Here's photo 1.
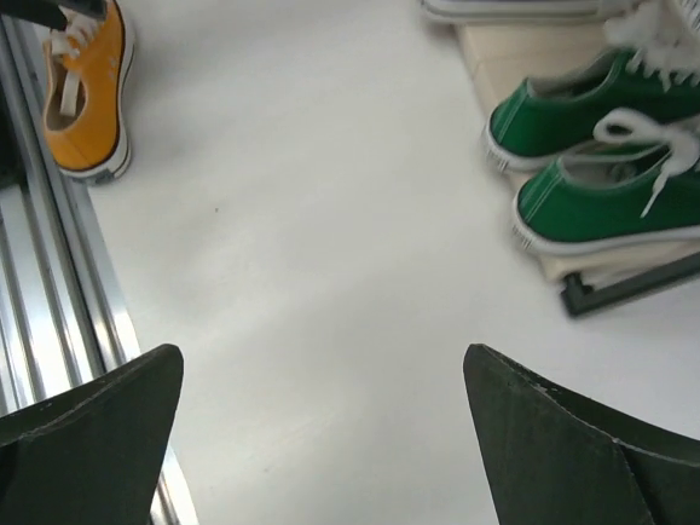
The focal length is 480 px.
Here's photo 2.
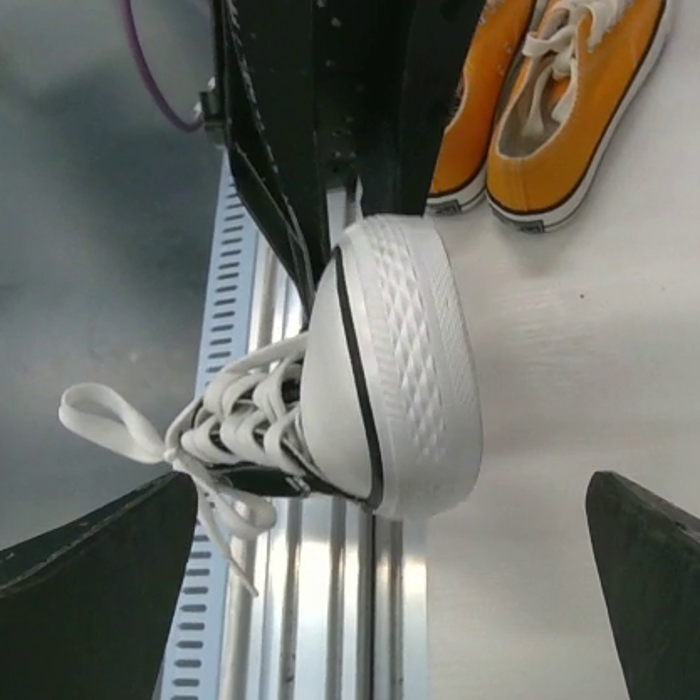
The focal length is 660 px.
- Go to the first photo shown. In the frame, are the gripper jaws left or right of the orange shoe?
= right
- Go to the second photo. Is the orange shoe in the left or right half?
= right
